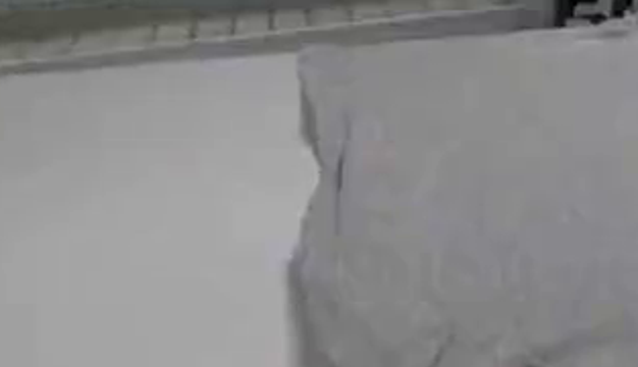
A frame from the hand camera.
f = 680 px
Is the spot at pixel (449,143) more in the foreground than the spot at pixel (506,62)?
yes
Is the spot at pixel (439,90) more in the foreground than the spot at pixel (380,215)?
no
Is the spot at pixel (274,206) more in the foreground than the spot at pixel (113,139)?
yes
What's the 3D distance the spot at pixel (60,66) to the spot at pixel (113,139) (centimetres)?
54.1 centimetres
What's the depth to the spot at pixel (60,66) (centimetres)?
97.5 centimetres
